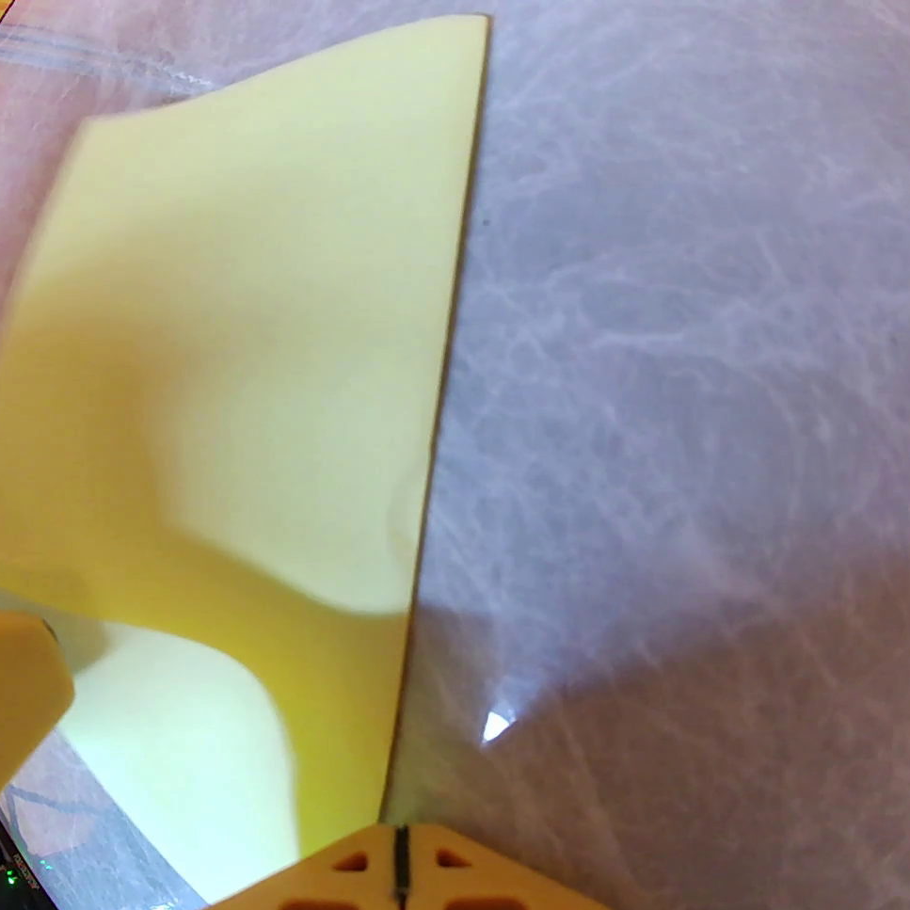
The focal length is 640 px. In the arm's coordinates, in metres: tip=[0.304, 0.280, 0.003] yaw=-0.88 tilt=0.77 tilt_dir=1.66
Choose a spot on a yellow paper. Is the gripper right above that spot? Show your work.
Yellow paper: pixel (207, 426)
Where the gripper would land: (413, 826)
Offset right in the picture ≈ -0.036 m
Offset up in the picture ≈ 0.063 m
Picture right, in the arm's axes = (cos(yaw), sin(yaw)) = (cos(-0.88), sin(-0.88)) = (0.637, -0.771)
Picture up, in the arm's axes = (-sin(yaw), cos(yaw)) = (0.771, 0.637)
Move = offset right × picture right + offset up × picture up = -0.036 × (0.637, -0.771) + 0.063 × (0.771, 0.637) = (0.026, 0.068) m
Target = tip + move = (0.304, 0.280) + (0.026, 0.068) = (0.330, 0.348) m
Length of the move = √(0.026² + 0.068²) = 0.073 m
Lined up (within 0.02 m)? 0.073 ≥ 0.02, so no
